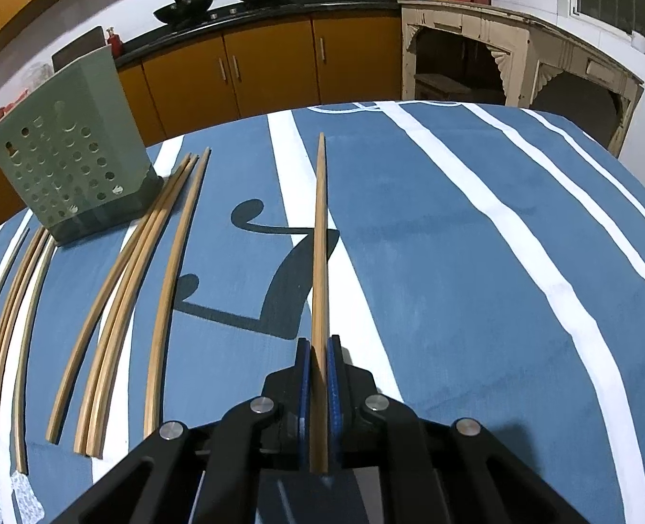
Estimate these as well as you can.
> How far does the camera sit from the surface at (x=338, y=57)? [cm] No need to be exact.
The depth of the surface at (x=338, y=57) is 110 centimeters.
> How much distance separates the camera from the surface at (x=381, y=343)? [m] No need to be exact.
The camera sees the surface at (x=381, y=343) at a depth of 0.13 meters.
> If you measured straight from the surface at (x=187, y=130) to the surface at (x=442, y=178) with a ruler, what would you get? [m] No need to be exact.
The vector from the surface at (x=187, y=130) to the surface at (x=442, y=178) has a length of 1.36 meters.
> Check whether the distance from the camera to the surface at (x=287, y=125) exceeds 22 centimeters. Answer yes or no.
Yes.
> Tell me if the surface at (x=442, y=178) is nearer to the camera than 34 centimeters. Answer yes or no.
Yes.
